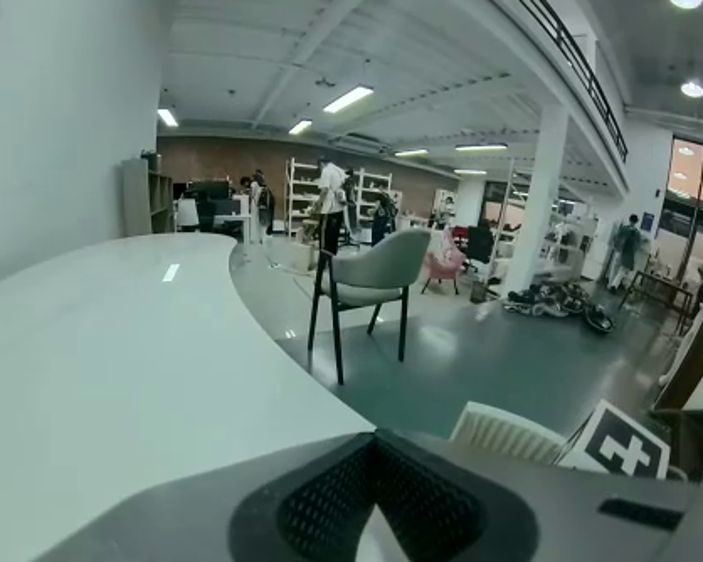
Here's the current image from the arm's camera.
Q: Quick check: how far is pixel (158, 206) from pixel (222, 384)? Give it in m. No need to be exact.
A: About 1.7 m.
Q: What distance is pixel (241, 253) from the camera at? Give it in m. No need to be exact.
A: That's 4.5 m.
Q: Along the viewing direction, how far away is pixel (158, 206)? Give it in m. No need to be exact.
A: I'd say 1.3 m.
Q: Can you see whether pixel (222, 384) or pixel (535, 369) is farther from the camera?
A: I'd go with pixel (535, 369).
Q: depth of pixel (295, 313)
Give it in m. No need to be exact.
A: Pixel (295, 313) sits about 2.4 m away.
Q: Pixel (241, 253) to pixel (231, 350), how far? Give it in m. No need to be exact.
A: The distance is about 4.7 m.
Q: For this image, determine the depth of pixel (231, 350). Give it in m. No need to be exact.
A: That's 0.2 m.
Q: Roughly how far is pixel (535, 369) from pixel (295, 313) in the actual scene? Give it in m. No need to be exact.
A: approx 2.1 m
